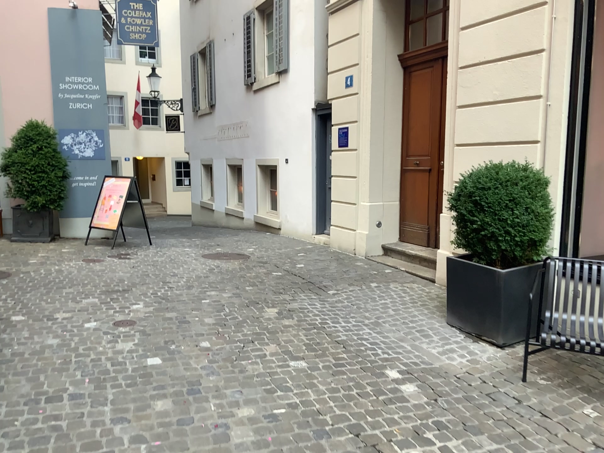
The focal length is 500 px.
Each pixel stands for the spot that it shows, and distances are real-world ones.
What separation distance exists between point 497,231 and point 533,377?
3.56ft

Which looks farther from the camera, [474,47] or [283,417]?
[474,47]

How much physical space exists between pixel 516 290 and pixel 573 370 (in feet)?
2.17

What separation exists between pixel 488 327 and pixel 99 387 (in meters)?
2.87

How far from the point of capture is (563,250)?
4.30 meters

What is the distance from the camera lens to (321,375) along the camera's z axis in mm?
3203

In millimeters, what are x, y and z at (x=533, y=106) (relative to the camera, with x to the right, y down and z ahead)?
(2026, -1033, 4312)

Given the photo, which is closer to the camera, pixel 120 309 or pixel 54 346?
pixel 54 346

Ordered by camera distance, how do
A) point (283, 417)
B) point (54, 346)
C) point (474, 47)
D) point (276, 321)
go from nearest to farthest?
point (283, 417) < point (54, 346) < point (276, 321) < point (474, 47)

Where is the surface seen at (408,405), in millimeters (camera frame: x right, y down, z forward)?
(643, 1035, 2906)

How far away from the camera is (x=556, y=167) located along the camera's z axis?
4.16 meters

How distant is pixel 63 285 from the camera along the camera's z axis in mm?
4789

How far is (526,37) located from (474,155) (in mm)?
1122

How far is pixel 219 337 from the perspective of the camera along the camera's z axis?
3721 millimetres

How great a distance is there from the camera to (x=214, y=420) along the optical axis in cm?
259

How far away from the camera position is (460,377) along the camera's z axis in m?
3.32

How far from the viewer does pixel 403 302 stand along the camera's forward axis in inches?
193

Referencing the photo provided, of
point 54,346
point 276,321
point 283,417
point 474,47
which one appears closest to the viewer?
point 283,417

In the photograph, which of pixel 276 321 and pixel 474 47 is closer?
pixel 276 321

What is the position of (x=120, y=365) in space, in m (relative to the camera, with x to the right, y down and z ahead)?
(-1.10, 0.87, 3.14)

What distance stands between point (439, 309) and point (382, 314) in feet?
1.99

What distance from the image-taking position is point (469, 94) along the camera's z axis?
4.89 m

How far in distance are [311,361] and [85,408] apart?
4.72 feet
